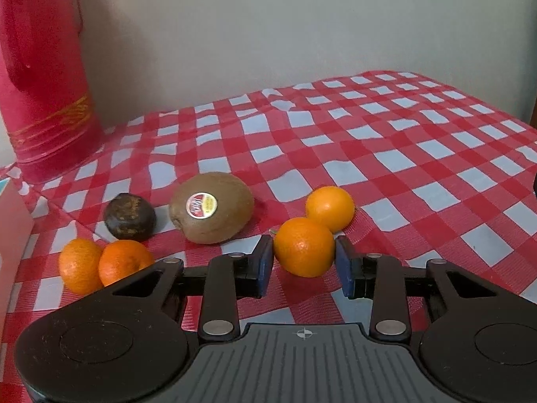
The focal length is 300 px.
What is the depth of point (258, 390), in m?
0.042
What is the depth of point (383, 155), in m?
0.285
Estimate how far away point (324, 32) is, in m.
0.475
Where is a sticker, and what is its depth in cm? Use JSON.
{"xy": [200, 204], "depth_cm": 17.5}
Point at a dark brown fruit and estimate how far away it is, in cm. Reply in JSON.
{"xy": [128, 216], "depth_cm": 18.7}
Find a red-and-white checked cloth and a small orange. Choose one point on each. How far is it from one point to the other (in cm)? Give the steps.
Red-and-white checked cloth: pixel (437, 170), depth ≈ 25.9 cm
Small orange: pixel (303, 243), depth ≈ 13.9 cm
Difference in the image plane ≈ 13.1 cm
Depth difference = 25.9 − 13.9 = 12.0 cm
Distance = √(difference in the image plane² + depth difference²) = √(13.1² + 12.0²) = 17.8 cm
